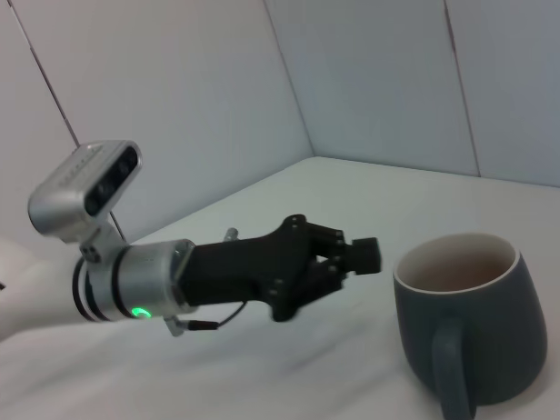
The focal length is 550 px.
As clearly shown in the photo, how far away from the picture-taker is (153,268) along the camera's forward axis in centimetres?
40.9

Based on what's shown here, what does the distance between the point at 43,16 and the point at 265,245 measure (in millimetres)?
578

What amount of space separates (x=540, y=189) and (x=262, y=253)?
36.2cm

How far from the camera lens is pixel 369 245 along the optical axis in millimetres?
398

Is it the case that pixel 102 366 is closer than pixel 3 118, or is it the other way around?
pixel 102 366

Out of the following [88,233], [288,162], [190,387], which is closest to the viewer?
[88,233]

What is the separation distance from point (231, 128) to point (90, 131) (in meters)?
0.230

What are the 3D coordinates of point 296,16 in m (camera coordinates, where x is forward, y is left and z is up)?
(0.864, -0.026, 0.301)

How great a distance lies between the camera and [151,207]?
908mm

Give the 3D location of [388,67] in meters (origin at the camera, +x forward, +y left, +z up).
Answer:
(0.735, -0.144, 0.189)

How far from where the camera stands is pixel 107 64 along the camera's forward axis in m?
0.835

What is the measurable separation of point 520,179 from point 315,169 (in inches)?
14.94

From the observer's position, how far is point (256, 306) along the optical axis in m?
0.566

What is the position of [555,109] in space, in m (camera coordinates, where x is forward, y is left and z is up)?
(0.553, -0.274, 0.100)

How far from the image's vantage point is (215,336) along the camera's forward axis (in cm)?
53.8

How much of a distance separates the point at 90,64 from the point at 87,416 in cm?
53.4

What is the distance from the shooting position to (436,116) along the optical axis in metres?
0.701

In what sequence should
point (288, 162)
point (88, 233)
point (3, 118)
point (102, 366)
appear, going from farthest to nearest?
point (288, 162) → point (3, 118) → point (102, 366) → point (88, 233)

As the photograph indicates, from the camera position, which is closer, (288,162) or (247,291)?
(247,291)

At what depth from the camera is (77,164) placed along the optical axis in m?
0.413

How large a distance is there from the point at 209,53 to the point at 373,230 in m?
0.443

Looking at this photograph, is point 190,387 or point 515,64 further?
point 515,64

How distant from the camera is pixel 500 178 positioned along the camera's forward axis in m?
0.658
